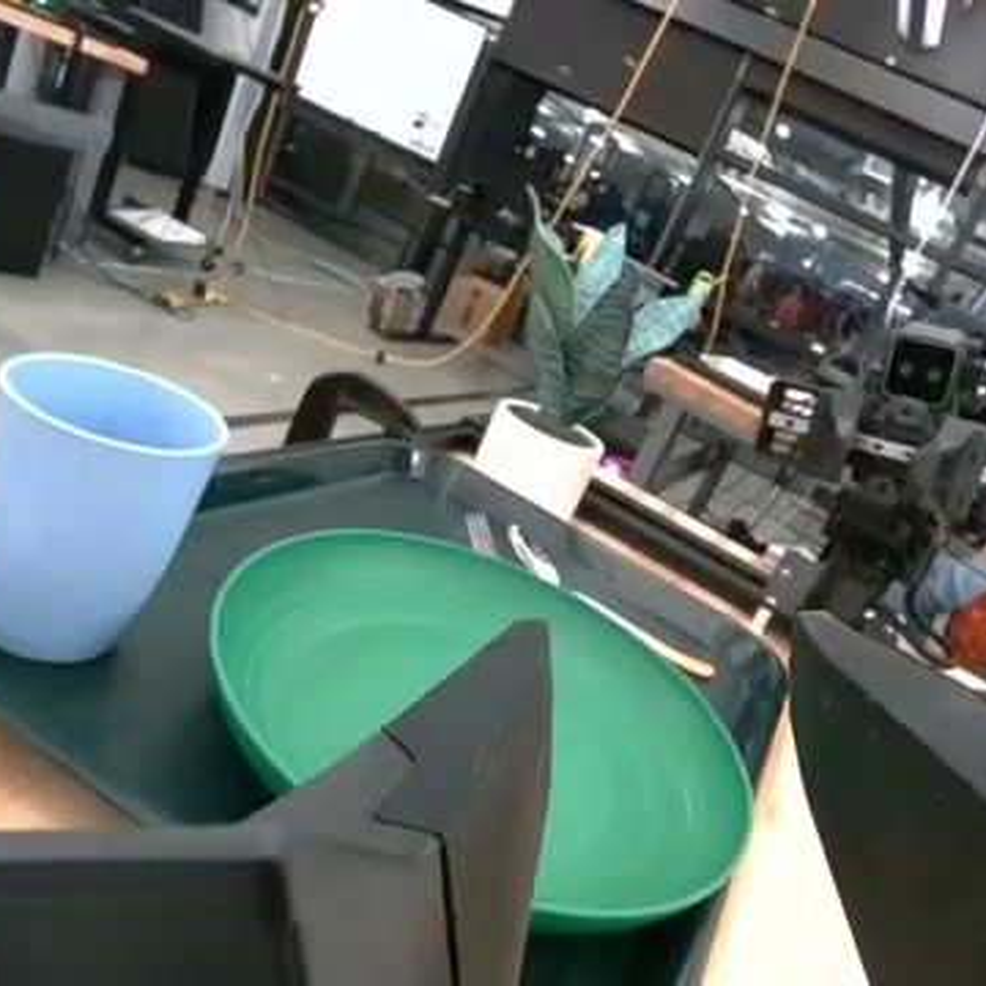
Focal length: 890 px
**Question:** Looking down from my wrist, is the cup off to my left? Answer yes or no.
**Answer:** Yes.

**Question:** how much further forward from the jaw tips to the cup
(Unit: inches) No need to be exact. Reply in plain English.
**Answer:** Roughly 7 inches ahead of the tips.

